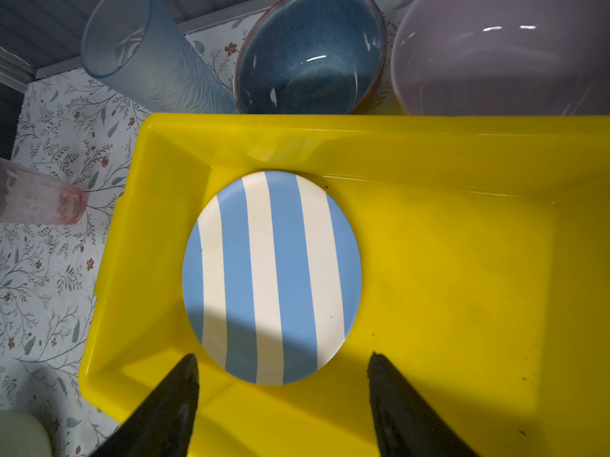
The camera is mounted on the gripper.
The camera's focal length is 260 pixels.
how much do we translate the arm in the plane perpendicular to the gripper's axis to target the lilac bowl seen at x=526, y=59
Right 8.5 inches, up 4.2 inches

Lateral offset direction of the pink tumbler seen at x=4, y=189 relative to the TCP: left or right?
Left

Along the gripper's pointing direction, how far is the fingertip plane from the lilac bowl seen at x=526, y=59?
7.7 inches

Compute the depth of the pink tumbler seen at x=4, y=189 in camera coordinates.
12.5 inches

